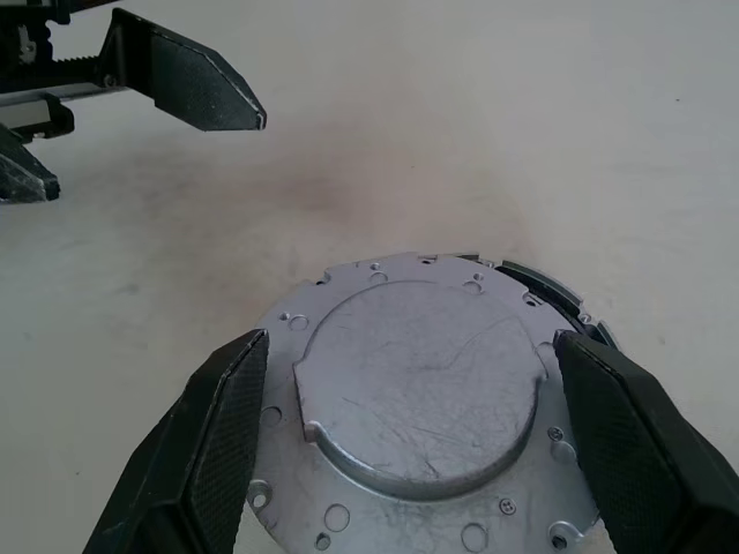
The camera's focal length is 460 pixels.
Along the camera's viewing axis, the spot at <211, 532> is 6.4cm out.
The lid at pixel <420, 381> is at a depth of 9.6cm.
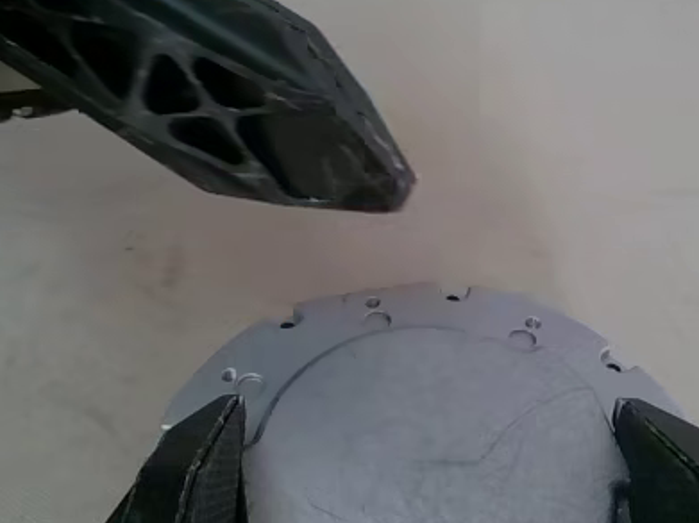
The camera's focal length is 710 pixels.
Along the camera's viewing axis, the lid at pixel <428, 488> is 9.3cm out.
The spot at <11, 298> is at a depth of 16.2cm.
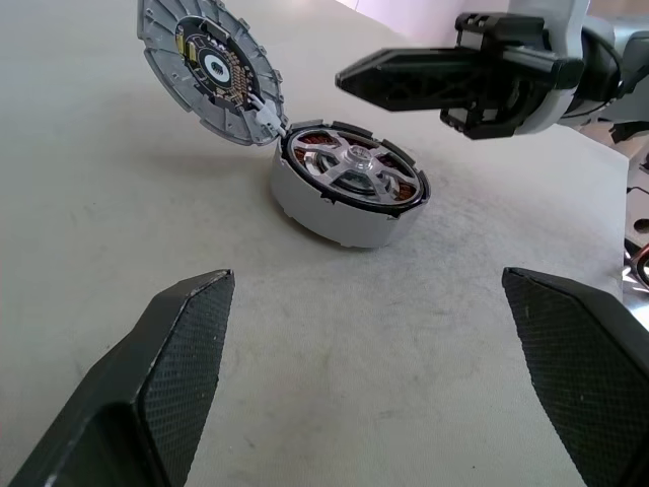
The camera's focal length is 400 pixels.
Along the camera's viewing axis, the spot at <325, 318> is 17.0cm out.
The spot at <259, 287> is at a depth of 17.0cm.
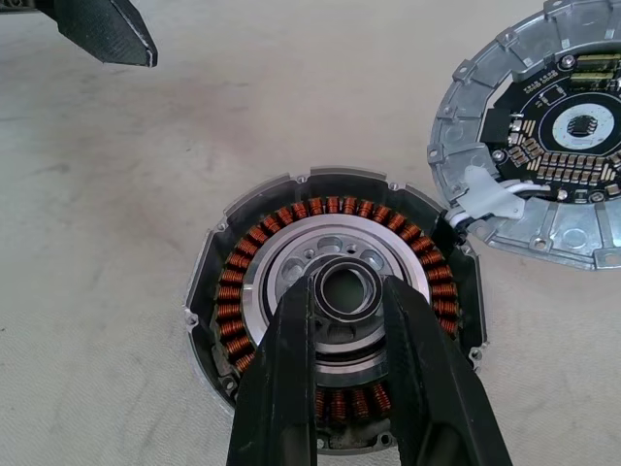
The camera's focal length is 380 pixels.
Along the camera's viewing axis, the spot at <78, 361> is 13.2cm out.
The spot at <28, 95> is at a depth of 21.5cm.
